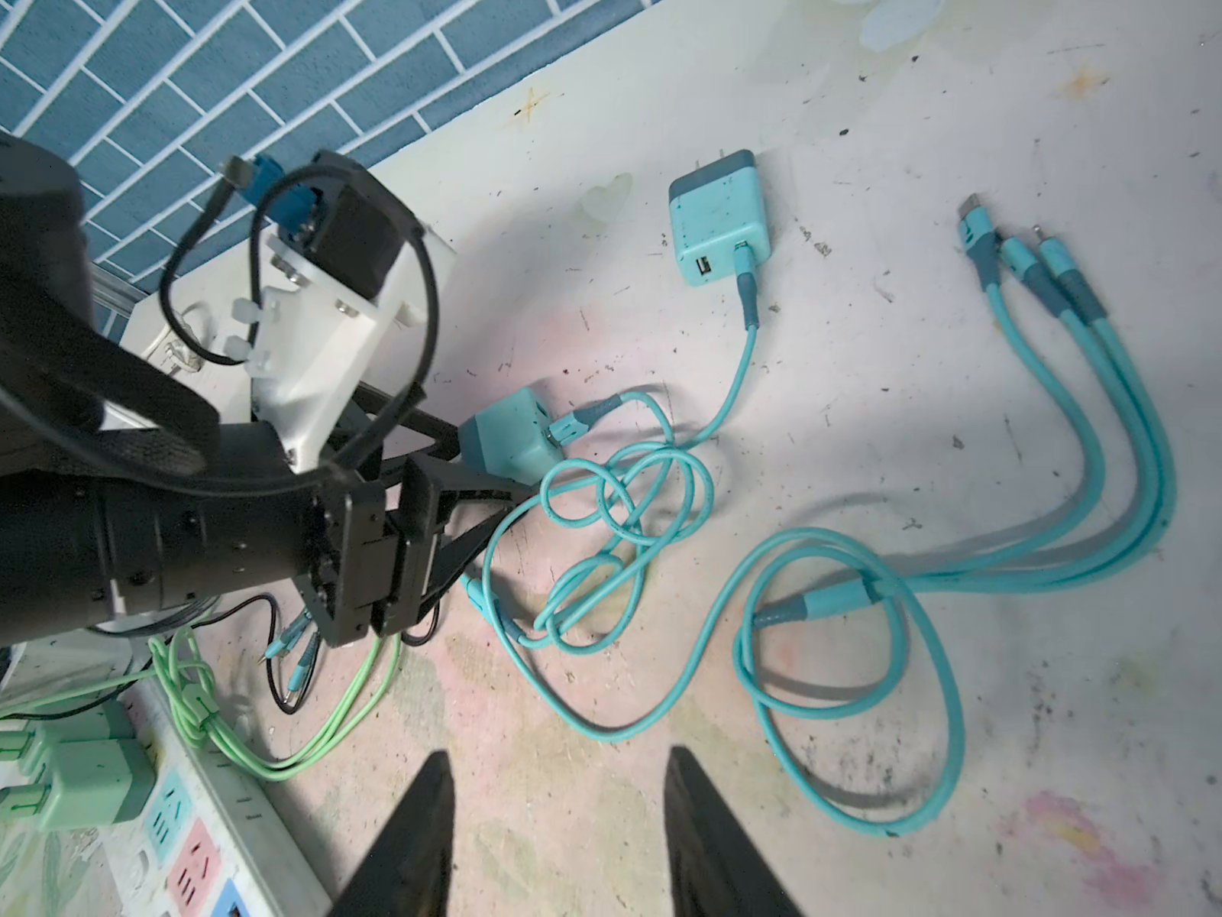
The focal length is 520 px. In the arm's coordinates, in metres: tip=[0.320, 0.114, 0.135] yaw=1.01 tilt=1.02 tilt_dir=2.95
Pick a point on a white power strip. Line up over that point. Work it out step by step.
White power strip: at (202, 849)
Spot straight below the gripper: (712, 759)
Offset right in the picture ~ -0.259 m
Offset up in the picture ~ -0.040 m
Picture right, in the arm's axes = (cos(yaw), sin(yaw)) = (cos(1.01), sin(1.01)) = (0.532, 0.847)
Picture up, in the arm's axes = (-sin(yaw), cos(yaw)) = (-0.847, 0.532)
Move = offset right * picture right + offset up * picture up = -0.259 * (0.532, 0.847) + (-0.040) * (-0.847, 0.532) = (-0.104, -0.241) m
Target = tip + move = (0.320, 0.114) + (-0.104, -0.241) = (0.216, -0.127) m
Length of the move = sqrt((-0.104)**2 + (-0.241)**2) = 0.262 m
Already lined up (within 0.02 m)? 0.262 >= 0.02, so no
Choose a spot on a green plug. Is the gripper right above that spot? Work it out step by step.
Green plug: at (89, 782)
Spot straight below the gripper: (712, 759)
Offset right in the picture ~ -0.321 m
Offset up in the picture ~ -0.010 m
Picture right, in the arm's axes = (cos(yaw), sin(yaw)) = (cos(1.01), sin(1.01)) = (0.532, 0.847)
Picture up, in the arm's axes = (-sin(yaw), cos(yaw)) = (-0.847, 0.532)
Move = offset right * picture right + offset up * picture up = -0.321 * (0.532, 0.847) + (-0.010) * (-0.847, 0.532) = (-0.162, -0.277) m
Target = tip + move = (0.320, 0.114) + (-0.162, -0.277) = (0.158, -0.163) m
Length of the move = sqrt((-0.162)**2 + (-0.277)**2) = 0.321 m
Lined up (within 0.02 m)? 0.321 >= 0.02, so no
